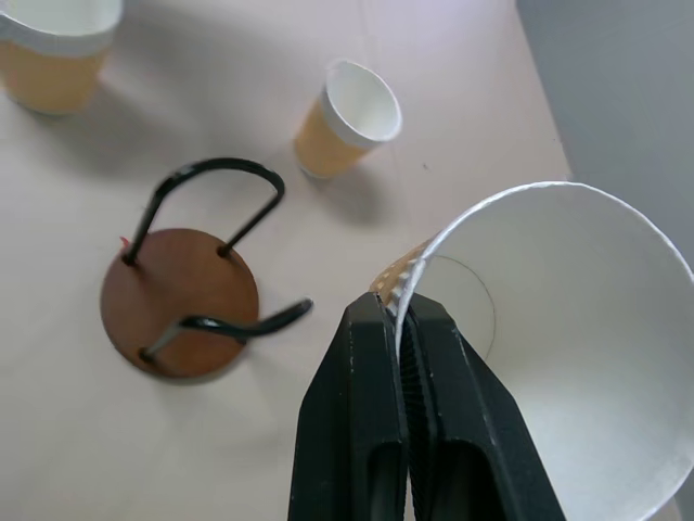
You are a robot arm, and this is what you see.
[request] Write the position of the cup relative to the camera as x, y, z, in centimetres, using the axes x forward, y left, z up.
[reply] (38.1, -2.8, 13.0)
